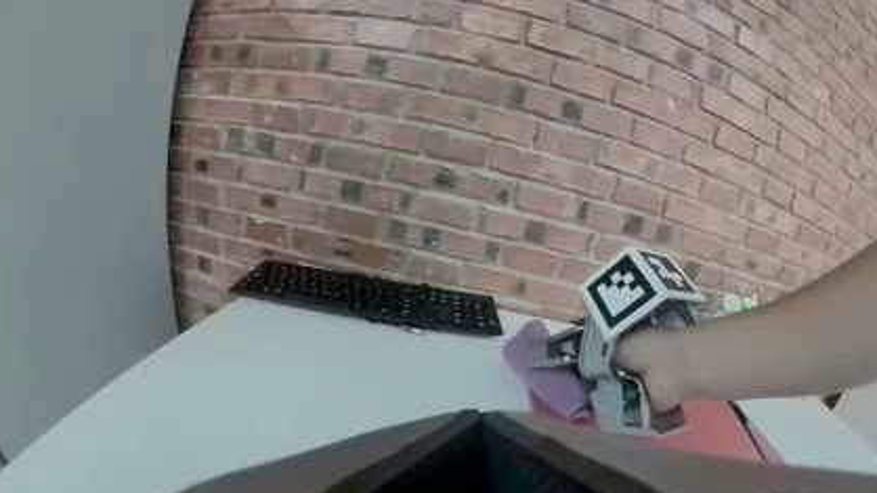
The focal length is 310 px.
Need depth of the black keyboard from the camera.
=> 50.1 centimeters
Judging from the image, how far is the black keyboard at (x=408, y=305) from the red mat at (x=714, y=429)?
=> 51.5 centimeters
